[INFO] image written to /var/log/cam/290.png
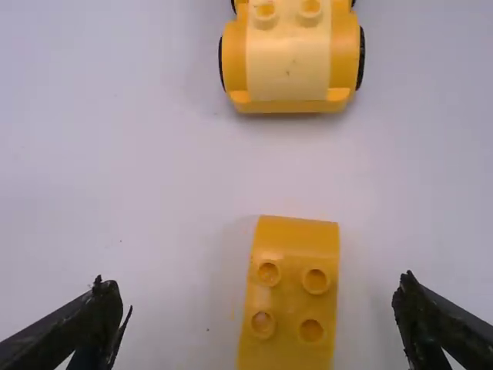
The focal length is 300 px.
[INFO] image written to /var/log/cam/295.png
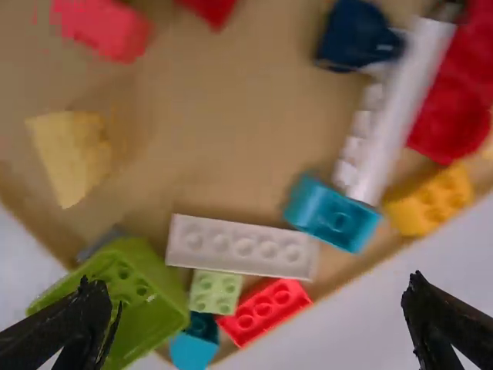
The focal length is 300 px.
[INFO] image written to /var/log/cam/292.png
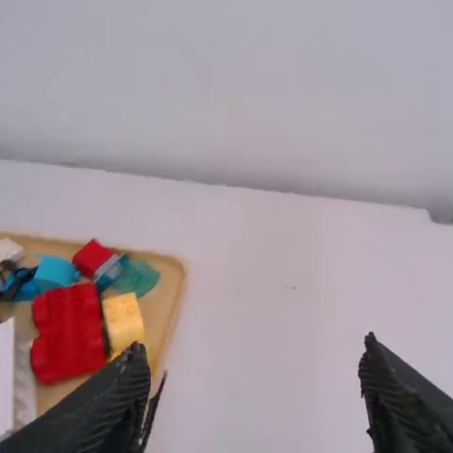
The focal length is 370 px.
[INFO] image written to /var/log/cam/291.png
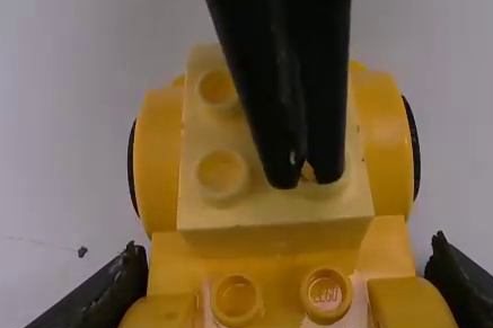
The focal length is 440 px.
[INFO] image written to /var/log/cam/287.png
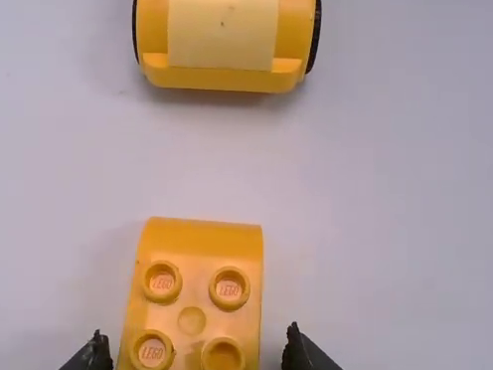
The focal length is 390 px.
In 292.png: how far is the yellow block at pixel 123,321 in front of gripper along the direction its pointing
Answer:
0.200 meters
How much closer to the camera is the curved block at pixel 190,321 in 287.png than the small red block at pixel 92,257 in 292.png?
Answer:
0.304 meters
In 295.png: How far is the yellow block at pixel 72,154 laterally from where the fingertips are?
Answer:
Left by 0.091 meters
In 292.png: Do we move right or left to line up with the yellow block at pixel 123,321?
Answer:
Left
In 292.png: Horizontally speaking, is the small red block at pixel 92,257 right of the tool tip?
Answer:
No
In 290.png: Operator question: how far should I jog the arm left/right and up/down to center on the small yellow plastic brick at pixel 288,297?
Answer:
Right by 0.012 meters / down by 0.005 meters
